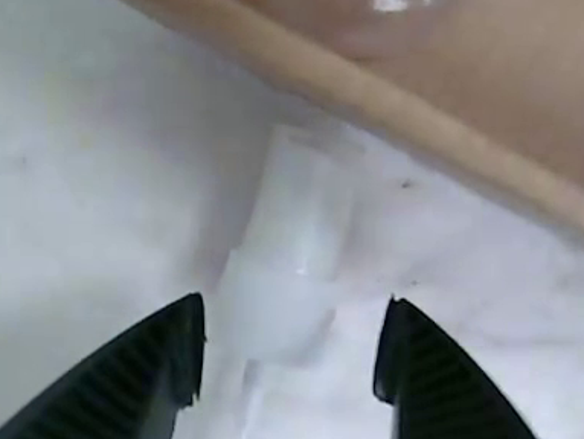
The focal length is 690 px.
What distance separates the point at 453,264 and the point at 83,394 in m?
0.080

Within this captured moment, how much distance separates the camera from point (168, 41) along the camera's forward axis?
0.480 ft

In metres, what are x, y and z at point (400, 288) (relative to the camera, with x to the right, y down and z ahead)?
(0.023, 0.015, 0.147)

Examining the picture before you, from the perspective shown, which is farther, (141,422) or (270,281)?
(270,281)

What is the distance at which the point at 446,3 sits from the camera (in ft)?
0.464

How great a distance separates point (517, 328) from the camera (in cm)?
14.6

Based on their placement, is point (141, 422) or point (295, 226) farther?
point (295, 226)

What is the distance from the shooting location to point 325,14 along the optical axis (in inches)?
5.55

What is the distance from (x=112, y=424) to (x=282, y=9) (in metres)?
0.087

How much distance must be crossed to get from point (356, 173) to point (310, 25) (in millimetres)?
31

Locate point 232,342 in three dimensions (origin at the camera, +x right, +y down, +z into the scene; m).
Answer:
(-0.013, 0.027, 0.148)

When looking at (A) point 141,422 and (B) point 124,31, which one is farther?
(B) point 124,31

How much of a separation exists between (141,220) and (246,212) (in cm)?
2.3

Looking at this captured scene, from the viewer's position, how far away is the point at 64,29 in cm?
14.7

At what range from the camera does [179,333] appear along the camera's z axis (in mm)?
122

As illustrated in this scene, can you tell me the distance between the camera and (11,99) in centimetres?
14.9

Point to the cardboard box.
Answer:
[438, 139]

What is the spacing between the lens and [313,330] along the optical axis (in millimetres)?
147
